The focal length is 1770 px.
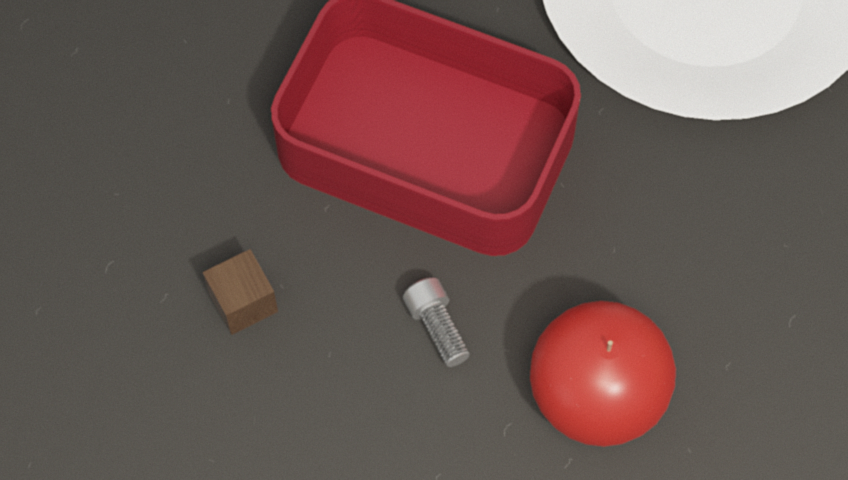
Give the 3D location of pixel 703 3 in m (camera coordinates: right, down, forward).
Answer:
(0.186, -0.157, 1.178)

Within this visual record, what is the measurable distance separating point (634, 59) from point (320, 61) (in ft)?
0.670

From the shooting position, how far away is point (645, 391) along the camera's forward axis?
0.997 meters

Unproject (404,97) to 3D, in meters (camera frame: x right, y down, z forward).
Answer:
(-0.013, -0.092, 1.150)

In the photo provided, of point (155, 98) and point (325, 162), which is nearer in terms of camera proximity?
point (325, 162)

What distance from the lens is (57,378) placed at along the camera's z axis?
107.3cm

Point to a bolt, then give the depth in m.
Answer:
(436, 318), 1.068 m

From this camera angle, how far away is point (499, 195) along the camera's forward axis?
1.120 m

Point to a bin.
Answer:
(426,122)

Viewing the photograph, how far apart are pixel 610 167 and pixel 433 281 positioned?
0.146 meters

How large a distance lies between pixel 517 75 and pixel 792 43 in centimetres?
18.6

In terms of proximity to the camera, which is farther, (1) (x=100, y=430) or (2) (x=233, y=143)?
(2) (x=233, y=143)

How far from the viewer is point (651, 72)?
3.767ft

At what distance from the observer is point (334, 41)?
3.805 feet

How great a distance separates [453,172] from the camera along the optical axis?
3.698 ft

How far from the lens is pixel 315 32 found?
1.113 meters

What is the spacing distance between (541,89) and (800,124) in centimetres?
16.9

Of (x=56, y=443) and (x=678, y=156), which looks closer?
(x=56, y=443)

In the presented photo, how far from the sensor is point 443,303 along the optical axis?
1080 millimetres
